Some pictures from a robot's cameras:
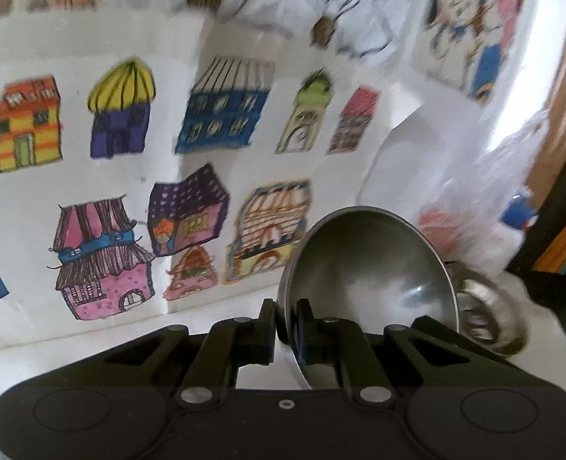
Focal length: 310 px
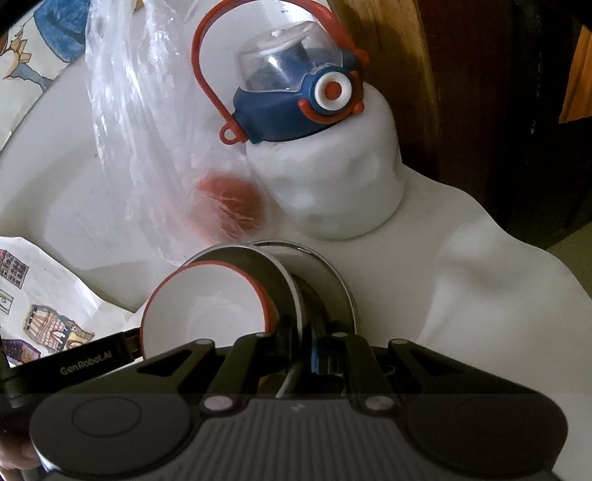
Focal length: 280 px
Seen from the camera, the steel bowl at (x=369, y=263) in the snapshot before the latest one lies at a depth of nineteen centimetres.
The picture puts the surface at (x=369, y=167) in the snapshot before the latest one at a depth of twenty-nine centimetres.
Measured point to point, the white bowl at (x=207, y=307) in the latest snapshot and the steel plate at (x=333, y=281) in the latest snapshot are eight centimetres apart.
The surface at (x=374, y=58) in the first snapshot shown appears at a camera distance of twenty centimetres.
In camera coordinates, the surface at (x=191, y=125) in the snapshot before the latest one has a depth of seventeen centimetres.
